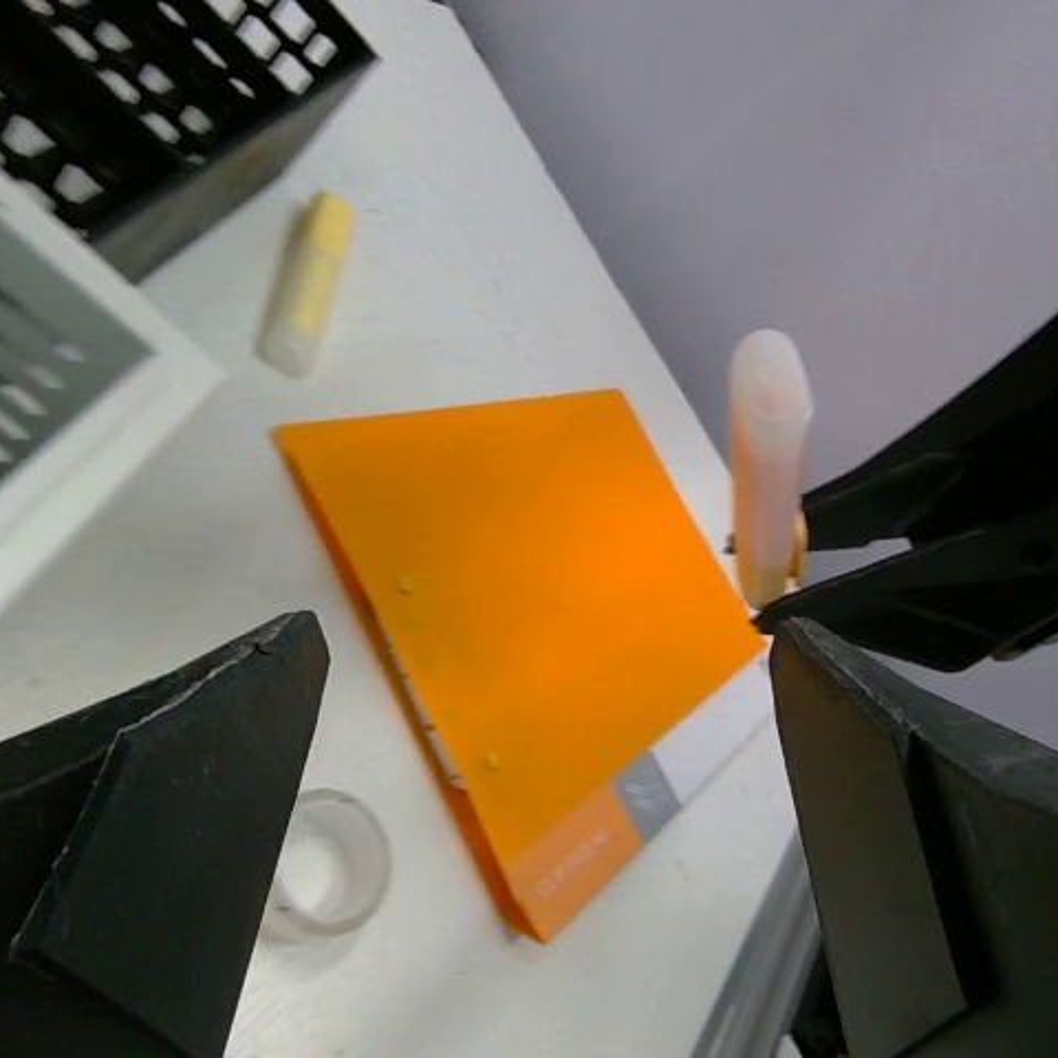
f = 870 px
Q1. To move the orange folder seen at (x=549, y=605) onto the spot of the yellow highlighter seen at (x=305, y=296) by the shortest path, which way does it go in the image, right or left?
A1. left

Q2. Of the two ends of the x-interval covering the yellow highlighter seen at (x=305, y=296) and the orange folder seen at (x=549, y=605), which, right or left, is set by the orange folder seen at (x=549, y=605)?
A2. right

